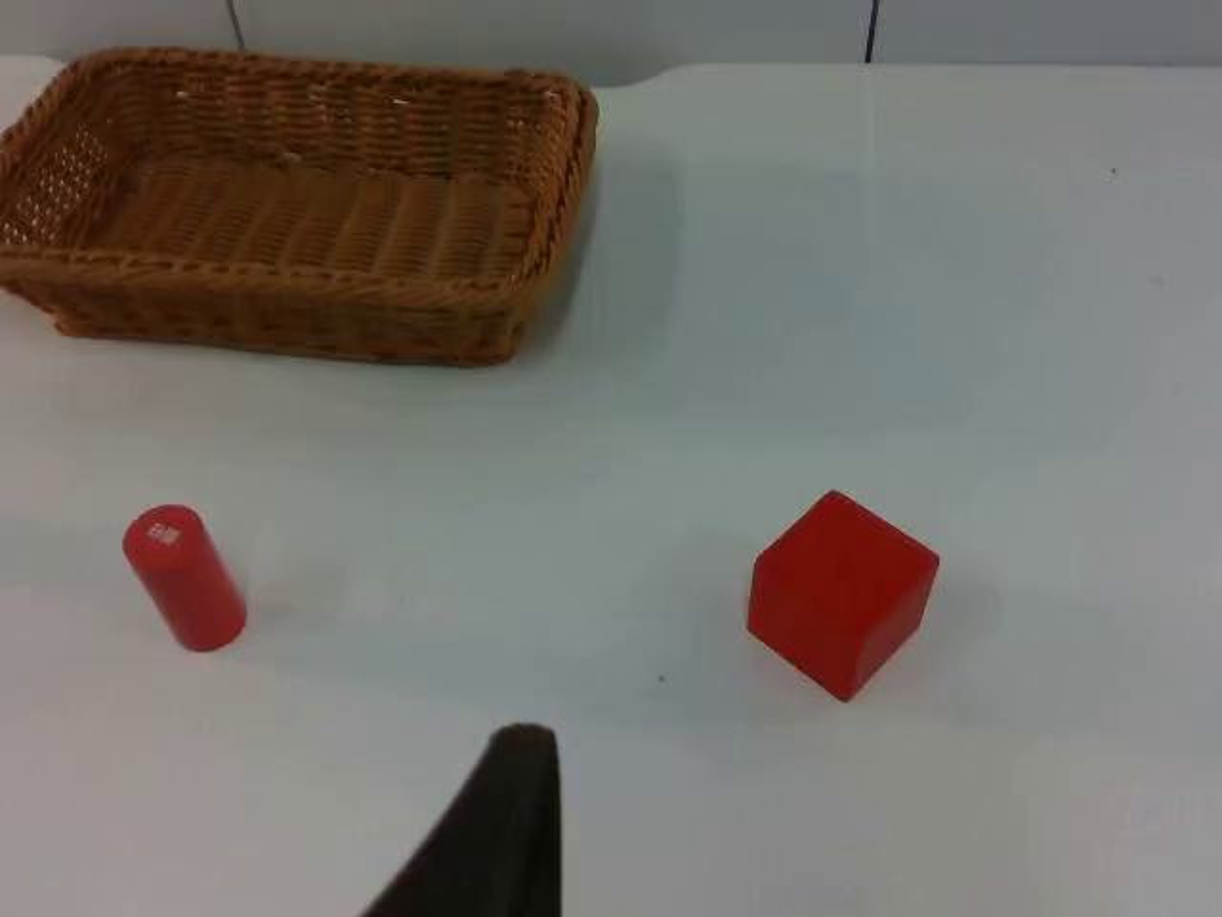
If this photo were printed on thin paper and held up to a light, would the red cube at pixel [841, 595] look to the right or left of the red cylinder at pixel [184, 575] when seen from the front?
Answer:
Right.
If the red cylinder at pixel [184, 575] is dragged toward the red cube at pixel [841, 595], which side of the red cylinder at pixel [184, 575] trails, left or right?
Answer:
Left.
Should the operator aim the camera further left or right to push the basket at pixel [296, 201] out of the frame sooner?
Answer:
Right.
